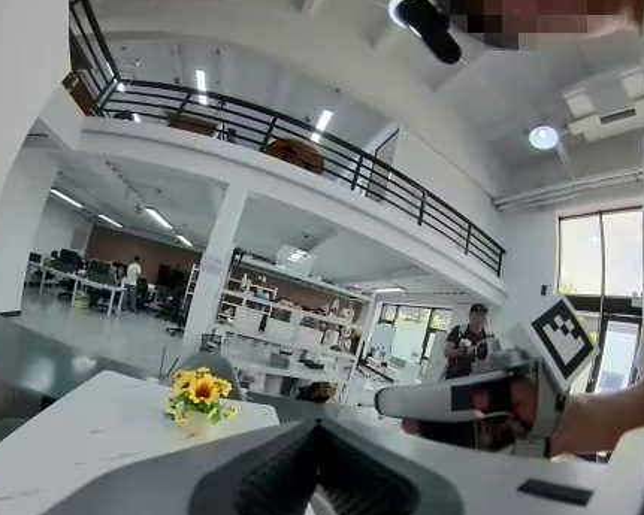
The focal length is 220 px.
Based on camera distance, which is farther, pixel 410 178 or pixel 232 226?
pixel 410 178

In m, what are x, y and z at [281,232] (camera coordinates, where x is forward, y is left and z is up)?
(4.584, 0.807, 0.525)

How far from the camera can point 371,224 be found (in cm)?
307.1

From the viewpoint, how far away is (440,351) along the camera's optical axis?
453.0cm

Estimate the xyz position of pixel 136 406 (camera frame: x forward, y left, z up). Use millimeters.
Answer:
(460, 565, -419)

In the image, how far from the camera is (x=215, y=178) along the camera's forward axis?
2.525 metres

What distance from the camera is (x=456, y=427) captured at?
0.131 meters

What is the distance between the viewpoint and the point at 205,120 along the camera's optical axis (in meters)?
2.967

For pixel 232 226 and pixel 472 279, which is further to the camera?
pixel 472 279

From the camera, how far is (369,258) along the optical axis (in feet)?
15.124

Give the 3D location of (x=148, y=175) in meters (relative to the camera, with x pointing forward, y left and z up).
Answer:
(3.208, 2.804, 1.489)

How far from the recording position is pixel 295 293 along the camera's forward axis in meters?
6.599

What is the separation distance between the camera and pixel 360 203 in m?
2.969

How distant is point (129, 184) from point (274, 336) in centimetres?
407.0

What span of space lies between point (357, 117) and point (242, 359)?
17.157 feet

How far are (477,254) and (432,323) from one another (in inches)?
87.03

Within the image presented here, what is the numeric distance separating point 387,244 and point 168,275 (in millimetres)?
5930

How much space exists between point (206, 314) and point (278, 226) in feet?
8.061

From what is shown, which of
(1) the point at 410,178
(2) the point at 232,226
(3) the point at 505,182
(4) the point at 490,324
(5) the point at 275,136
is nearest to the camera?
(2) the point at 232,226

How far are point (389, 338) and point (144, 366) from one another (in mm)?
5690

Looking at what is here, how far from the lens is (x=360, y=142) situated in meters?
5.394

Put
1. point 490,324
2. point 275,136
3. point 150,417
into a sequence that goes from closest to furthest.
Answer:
point 150,417 < point 275,136 < point 490,324

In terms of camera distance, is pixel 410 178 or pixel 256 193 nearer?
pixel 256 193
